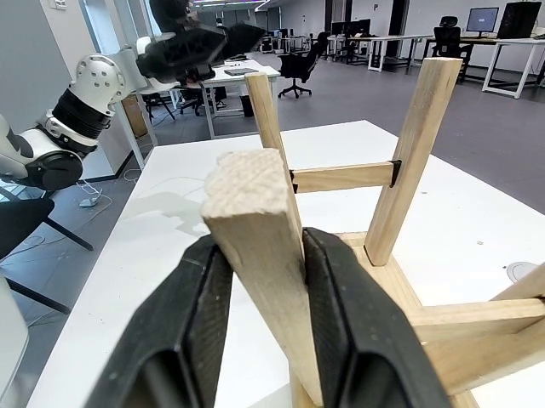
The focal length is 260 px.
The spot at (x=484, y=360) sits 14.1 centimetres from the camera.
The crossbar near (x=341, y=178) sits 20.2 centimetres from the camera.
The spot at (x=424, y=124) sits 16.8 centimetres from the camera.
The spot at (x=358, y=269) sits 7.1 centimetres from the camera.
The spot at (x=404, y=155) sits 18.3 centimetres from the camera.
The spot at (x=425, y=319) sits 12.6 centimetres from the camera.
